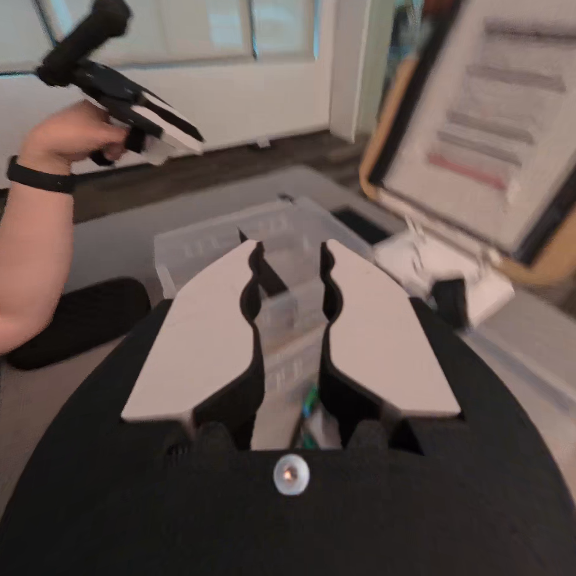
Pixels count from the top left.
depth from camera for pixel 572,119 about 31.3 centimeters
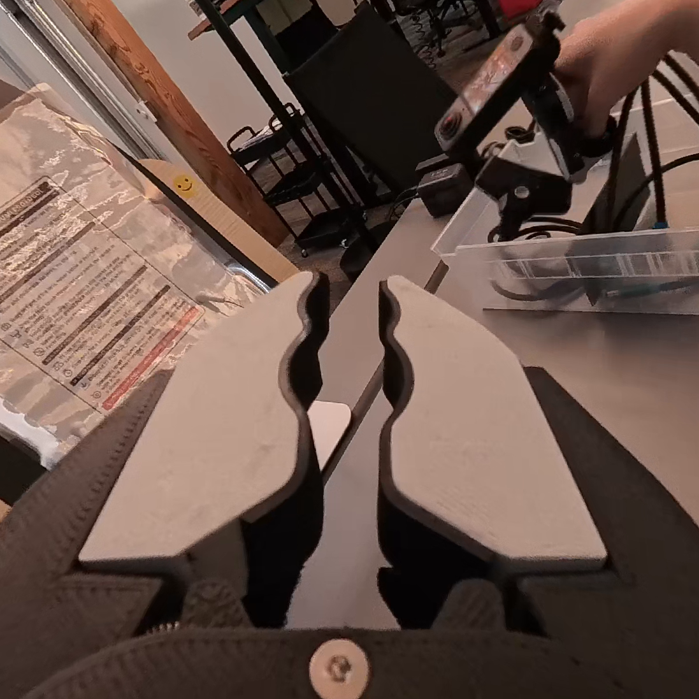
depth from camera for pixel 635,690 about 5.1 centimeters
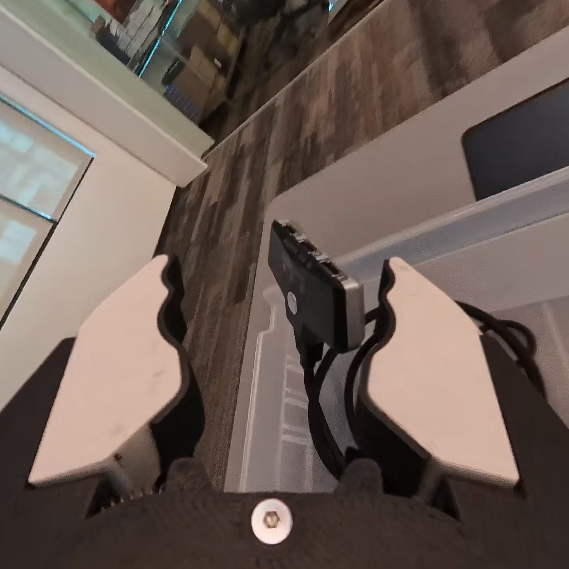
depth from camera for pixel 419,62 about 161.7 centimeters
